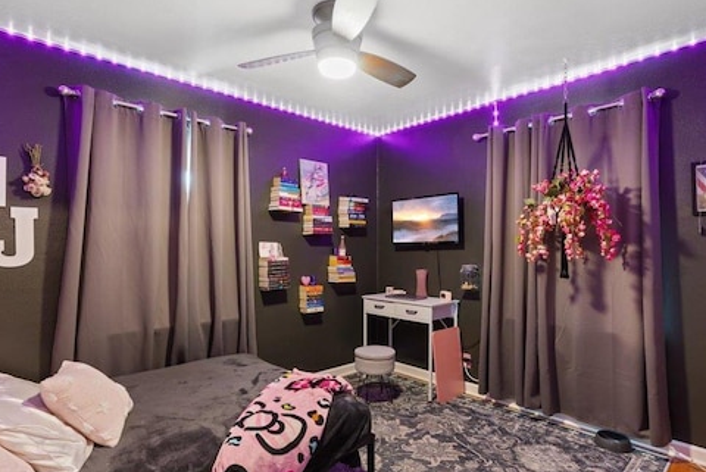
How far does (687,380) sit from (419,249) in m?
2.24

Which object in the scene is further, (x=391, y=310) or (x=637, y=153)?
(x=391, y=310)

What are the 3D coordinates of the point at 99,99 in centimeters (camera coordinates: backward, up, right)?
(-263, 86, -161)

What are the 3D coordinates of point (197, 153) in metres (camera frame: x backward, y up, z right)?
(-3.06, 0.61, -1.16)

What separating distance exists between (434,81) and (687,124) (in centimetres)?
166

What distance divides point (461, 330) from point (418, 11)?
2.59m

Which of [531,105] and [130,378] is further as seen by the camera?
[531,105]

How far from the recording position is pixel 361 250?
168 inches

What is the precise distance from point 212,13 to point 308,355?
2796 mm

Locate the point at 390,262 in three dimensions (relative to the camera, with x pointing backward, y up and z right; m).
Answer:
(-4.28, -0.29, 0.40)

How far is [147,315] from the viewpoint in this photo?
271cm

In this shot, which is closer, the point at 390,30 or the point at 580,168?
the point at 390,30

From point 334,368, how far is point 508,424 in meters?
1.71

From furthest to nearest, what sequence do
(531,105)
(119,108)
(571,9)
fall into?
(531,105) > (119,108) > (571,9)

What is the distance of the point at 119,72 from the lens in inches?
112

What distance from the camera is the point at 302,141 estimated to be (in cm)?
382

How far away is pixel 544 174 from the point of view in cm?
302

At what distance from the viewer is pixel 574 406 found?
2.82 m

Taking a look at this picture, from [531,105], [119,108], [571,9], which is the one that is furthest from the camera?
[531,105]

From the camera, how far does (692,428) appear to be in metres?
2.45

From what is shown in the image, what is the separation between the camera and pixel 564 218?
8.57 ft

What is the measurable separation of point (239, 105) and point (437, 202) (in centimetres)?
194

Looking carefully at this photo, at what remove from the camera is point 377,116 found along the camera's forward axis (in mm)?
4068
